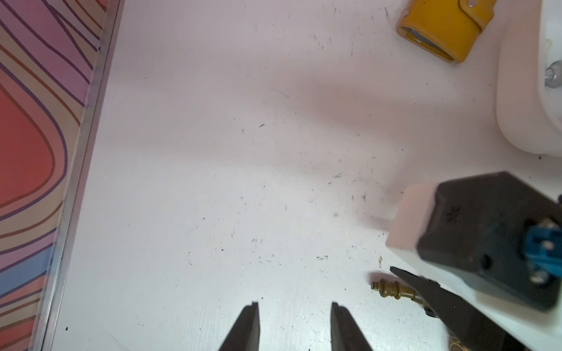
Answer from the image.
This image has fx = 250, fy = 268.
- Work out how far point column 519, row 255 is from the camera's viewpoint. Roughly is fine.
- approx. 7 centimetres
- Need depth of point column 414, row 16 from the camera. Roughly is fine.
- approx. 26 centimetres
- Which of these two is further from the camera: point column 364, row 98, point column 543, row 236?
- point column 364, row 98
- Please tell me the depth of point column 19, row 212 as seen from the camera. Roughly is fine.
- approx. 28 centimetres
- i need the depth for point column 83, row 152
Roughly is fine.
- approx. 31 centimetres
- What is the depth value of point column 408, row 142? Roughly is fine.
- approx. 26 centimetres
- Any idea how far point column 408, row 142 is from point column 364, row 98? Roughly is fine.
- approx. 7 centimetres
